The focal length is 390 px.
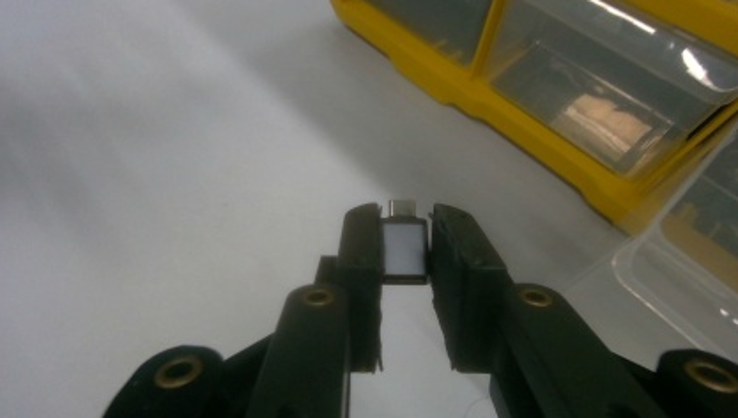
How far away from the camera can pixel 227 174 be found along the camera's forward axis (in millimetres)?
239

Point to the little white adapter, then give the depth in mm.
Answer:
[404,250], 92 mm

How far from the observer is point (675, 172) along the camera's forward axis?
19.3cm

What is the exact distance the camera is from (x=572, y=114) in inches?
8.72

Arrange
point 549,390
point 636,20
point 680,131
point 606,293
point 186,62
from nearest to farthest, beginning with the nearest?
point 549,390 → point 636,20 → point 680,131 → point 606,293 → point 186,62

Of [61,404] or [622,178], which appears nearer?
[61,404]

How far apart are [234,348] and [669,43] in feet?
0.78

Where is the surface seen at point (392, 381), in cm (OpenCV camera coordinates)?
(1.1, 8.2, 18.3)

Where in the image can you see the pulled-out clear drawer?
(696,254)

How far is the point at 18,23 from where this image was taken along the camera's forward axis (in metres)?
0.30

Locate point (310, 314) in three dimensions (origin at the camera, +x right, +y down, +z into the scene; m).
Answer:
(-0.010, 0.018, 0.065)

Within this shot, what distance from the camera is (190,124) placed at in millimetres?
258

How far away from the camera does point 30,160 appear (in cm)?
23.6

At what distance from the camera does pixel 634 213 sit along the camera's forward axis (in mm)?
207

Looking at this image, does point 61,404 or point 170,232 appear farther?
point 170,232

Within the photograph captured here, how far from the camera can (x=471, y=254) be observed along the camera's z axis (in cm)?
7.7

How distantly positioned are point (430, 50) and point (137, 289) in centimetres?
23.6

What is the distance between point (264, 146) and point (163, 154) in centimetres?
6.3

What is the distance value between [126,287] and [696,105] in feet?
0.96
